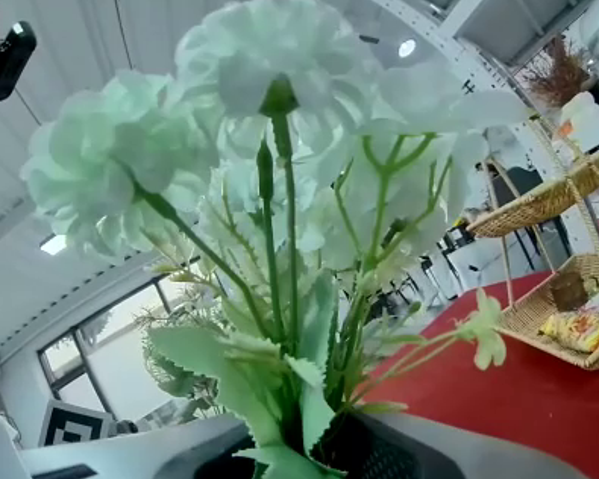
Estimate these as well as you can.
depth reading for the spot at 246,261 ... 96 mm
greater camera distance (the spot at 460,167, the spot at 125,287) ... The spot at 125,287
the spot at 255,390 or the spot at 469,373 farther away ... The spot at 469,373
depth reading for the spot at 454,179 ... 85 mm
depth of the spot at 514,309 ... 291 mm
